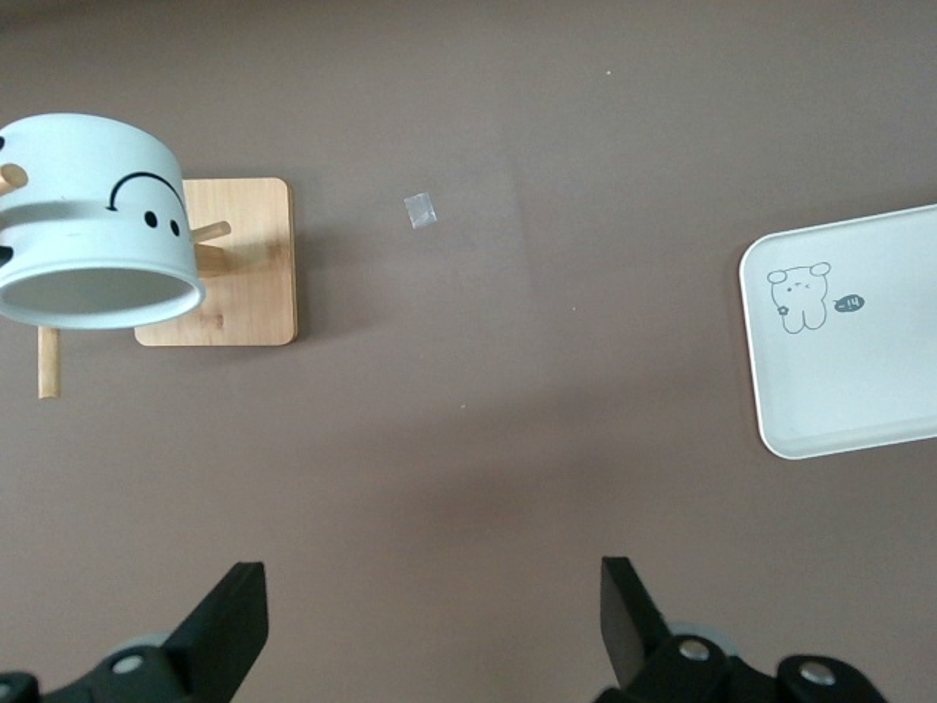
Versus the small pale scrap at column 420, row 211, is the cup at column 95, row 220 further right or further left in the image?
left
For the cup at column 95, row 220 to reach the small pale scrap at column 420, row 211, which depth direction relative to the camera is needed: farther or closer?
farther
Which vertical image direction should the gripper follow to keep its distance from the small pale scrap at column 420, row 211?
down
